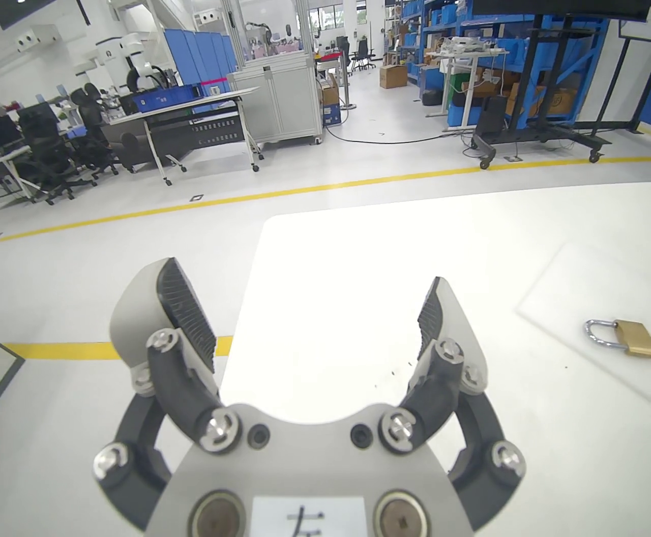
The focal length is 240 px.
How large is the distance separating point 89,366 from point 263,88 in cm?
283.4

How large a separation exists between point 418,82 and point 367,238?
5.447m

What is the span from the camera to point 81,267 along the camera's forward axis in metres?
1.757

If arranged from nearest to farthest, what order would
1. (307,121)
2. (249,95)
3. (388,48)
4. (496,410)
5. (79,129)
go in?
(496,410)
(249,95)
(307,121)
(79,129)
(388,48)

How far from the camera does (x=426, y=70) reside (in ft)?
11.301

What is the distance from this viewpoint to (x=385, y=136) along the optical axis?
9.110 ft

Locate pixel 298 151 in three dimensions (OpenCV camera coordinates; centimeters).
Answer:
(-19.9, -131.8, 274.6)

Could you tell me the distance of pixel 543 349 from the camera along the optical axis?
26.2 centimetres

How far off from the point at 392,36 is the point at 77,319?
789.6 cm

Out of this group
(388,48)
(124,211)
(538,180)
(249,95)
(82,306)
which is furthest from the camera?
(388,48)

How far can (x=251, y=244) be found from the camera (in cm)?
163.2

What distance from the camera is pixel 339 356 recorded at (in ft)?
0.966

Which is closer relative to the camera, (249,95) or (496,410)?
(496,410)

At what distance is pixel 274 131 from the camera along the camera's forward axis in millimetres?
2832

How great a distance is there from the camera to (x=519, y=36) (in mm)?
2302

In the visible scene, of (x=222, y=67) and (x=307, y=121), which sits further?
(x=222, y=67)

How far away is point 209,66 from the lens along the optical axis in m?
5.502

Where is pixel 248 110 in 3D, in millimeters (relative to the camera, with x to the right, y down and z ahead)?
(-753, -1757, 2664)

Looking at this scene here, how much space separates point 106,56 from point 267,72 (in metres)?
2.046

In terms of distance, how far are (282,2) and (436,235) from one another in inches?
134.84

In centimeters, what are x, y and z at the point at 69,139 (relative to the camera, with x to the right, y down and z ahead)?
(-340.4, -177.3, 307.1)

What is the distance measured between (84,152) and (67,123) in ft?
1.491

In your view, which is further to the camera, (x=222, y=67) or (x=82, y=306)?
(x=222, y=67)
